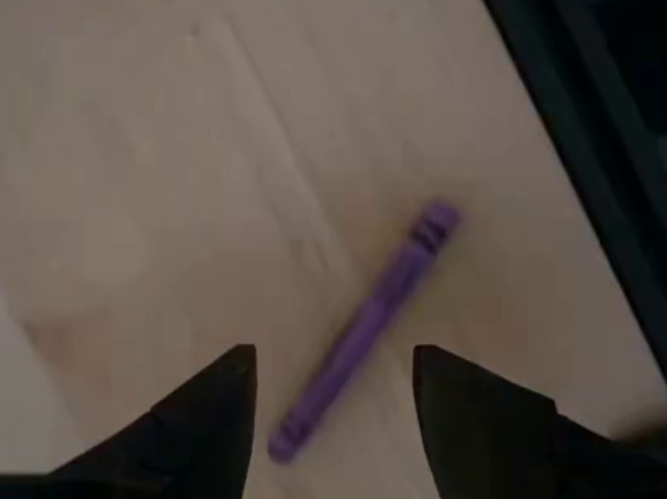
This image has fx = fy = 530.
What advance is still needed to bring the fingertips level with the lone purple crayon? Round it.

1 inch

